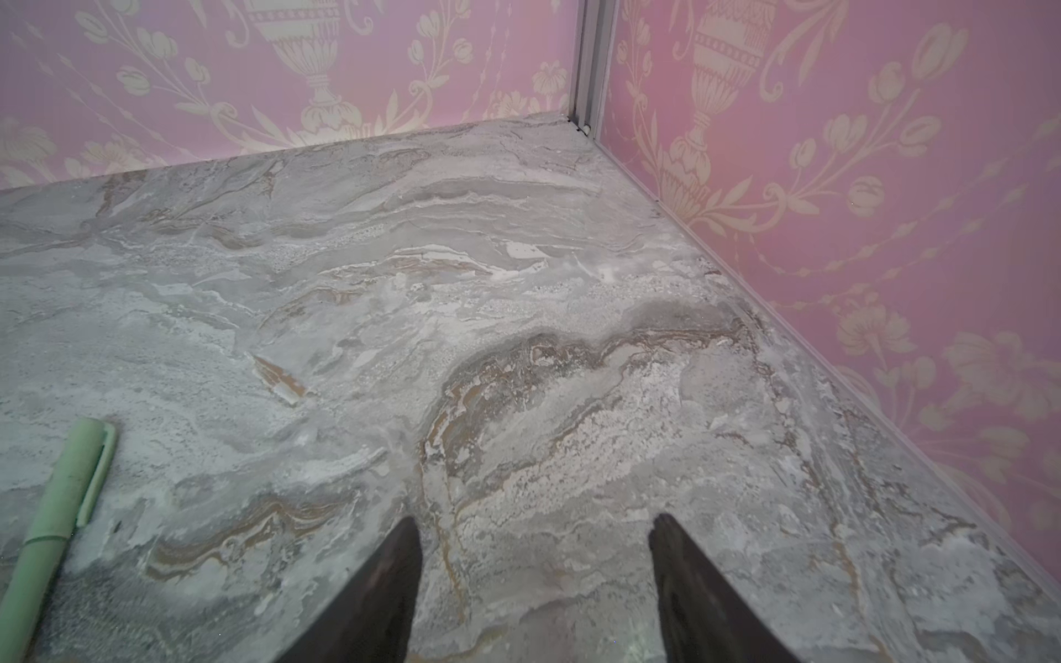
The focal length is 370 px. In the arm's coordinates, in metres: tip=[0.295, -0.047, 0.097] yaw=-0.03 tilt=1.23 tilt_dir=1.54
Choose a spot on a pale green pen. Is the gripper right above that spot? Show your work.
Pale green pen: at (90, 447)
Going straight down, the gripper lands at: (530, 604)
Error right in the image ≈ -0.220 m
Error up in the image ≈ 0.054 m
Image right, in the arm's axes = (cos(yaw), sin(yaw)) = (cos(-0.03), sin(-0.03)) = (1.000, -0.030)
Image up, in the arm's axes = (-sin(yaw), cos(yaw)) = (0.030, 1.000)
Move = error right * image right + error up * image up = -0.220 * (1.000, -0.030) + 0.054 * (0.030, 1.000) = (-0.218, 0.061) m
Target = tip + move = (0.295, -0.047) + (-0.218, 0.061) = (0.077, 0.014) m
Length of the move = sqrt((-0.218)^2 + 0.061^2) = 0.226 m
Lined up (within 0.02 m)? 0.226 >= 0.02, so no
